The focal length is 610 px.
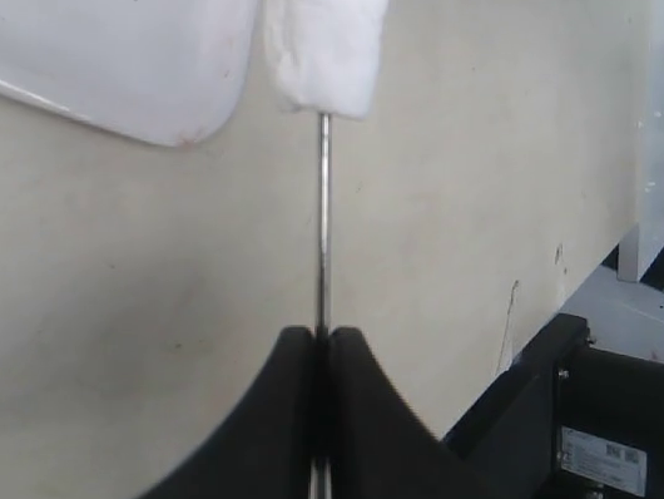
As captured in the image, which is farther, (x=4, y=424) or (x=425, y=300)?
(x=425, y=300)

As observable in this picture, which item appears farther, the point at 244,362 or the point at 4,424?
the point at 244,362

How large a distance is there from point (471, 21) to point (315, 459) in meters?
0.32

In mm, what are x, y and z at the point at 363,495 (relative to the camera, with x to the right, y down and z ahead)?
(3, 26, 68)

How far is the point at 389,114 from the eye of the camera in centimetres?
30.2

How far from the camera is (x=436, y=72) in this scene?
33.8 centimetres

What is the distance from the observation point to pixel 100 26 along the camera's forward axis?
0.17m

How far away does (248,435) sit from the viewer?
80 millimetres

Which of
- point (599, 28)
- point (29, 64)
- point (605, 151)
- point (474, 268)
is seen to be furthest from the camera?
point (605, 151)

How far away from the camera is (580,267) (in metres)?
0.61

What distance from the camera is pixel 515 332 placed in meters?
0.48

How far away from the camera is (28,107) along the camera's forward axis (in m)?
0.16

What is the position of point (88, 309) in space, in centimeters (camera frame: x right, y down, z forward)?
(-7.1, 1.7, 17.9)

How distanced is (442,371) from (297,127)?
19.8 cm

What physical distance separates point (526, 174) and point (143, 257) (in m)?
0.35

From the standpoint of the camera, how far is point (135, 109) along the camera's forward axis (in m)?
0.18

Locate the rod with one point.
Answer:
(323, 221)
